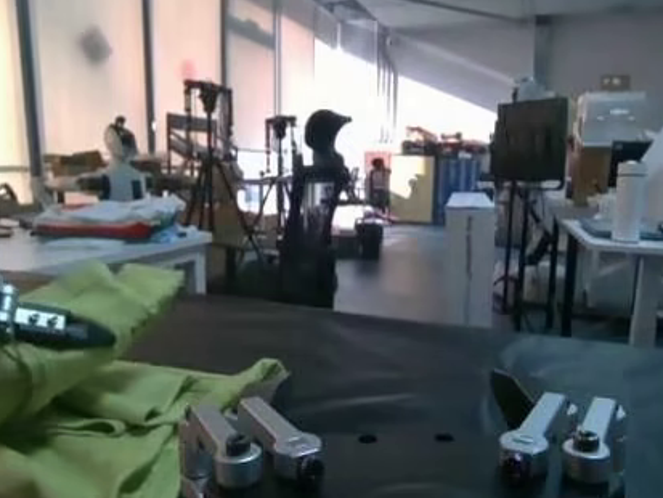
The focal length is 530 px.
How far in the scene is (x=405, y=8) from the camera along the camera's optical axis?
6981mm

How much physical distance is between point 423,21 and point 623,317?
5.196 metres

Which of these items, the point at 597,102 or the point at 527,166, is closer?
the point at 527,166

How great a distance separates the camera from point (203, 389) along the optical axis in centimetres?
44.2

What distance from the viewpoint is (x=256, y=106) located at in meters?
6.542

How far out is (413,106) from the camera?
7.253 m

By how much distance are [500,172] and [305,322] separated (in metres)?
1.780

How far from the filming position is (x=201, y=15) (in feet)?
18.104

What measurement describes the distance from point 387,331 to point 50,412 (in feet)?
1.131

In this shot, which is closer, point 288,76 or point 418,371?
point 418,371

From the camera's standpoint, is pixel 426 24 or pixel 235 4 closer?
pixel 235 4

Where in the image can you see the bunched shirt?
(45,413)

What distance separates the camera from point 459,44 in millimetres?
7010

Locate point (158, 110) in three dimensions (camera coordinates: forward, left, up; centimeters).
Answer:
(511.5, 162.3, 130.4)

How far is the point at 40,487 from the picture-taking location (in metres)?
0.304

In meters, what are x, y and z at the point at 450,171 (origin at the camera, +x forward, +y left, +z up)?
(7.304, -1.663, 1.083)

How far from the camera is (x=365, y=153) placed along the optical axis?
733.9 centimetres

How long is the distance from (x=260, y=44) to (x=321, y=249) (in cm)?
502.7
